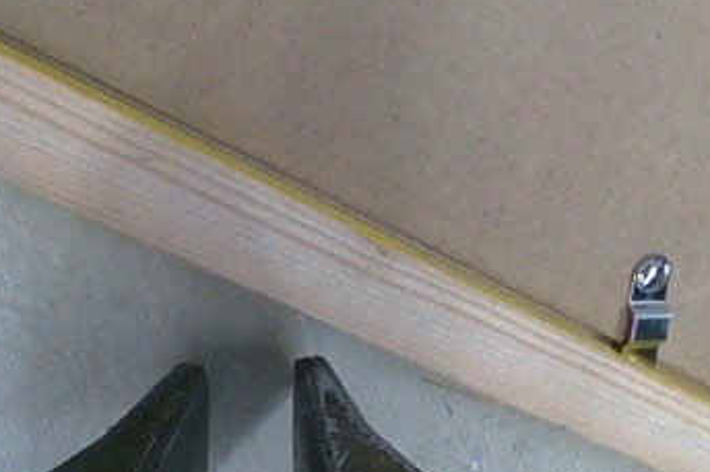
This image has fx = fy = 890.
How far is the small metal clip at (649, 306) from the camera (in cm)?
17.3
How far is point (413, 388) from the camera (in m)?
0.160
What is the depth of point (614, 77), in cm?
14.6
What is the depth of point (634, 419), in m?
0.168
